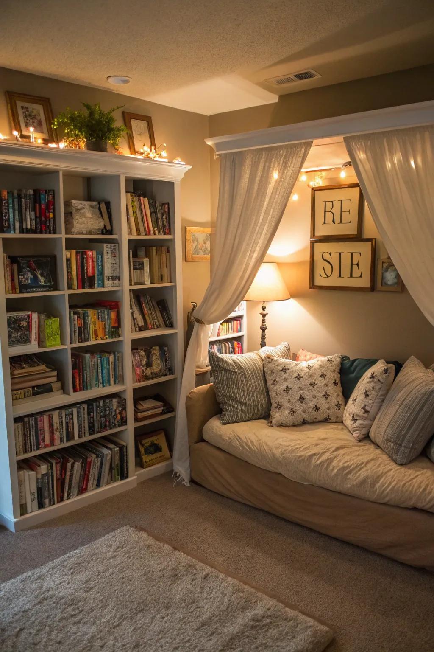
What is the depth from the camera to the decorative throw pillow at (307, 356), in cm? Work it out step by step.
Edge pixels: (295, 357), (322, 357)
True span across the view ~ 19.4 cm
Apparent span = 322 - 295 = 27 px
Focal length ~ 540 px
Depth = focal length * true span / apparent span = 540 * 19.4 / 27 = 388.0 cm
